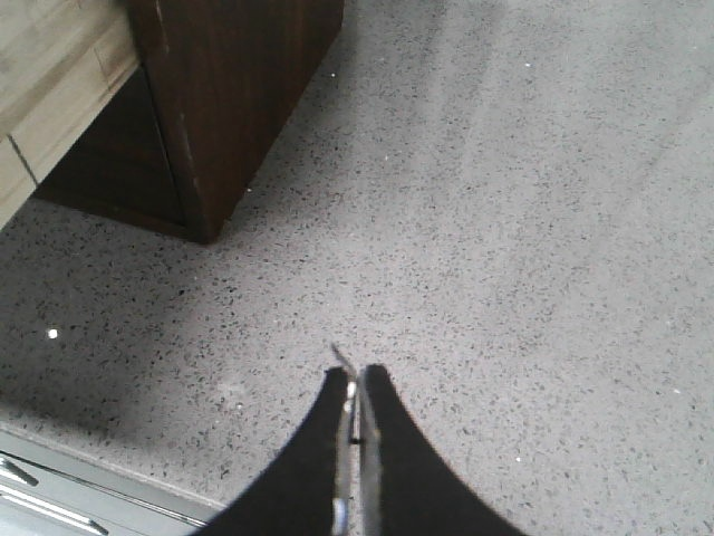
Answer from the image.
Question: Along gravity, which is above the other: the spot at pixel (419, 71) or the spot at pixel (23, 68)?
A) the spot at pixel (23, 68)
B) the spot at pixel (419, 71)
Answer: A

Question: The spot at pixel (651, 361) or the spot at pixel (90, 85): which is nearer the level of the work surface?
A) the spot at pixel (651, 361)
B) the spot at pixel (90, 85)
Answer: A

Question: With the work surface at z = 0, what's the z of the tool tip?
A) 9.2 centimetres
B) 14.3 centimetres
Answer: B

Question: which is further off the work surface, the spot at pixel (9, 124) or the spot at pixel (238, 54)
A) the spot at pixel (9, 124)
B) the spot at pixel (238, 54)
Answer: A

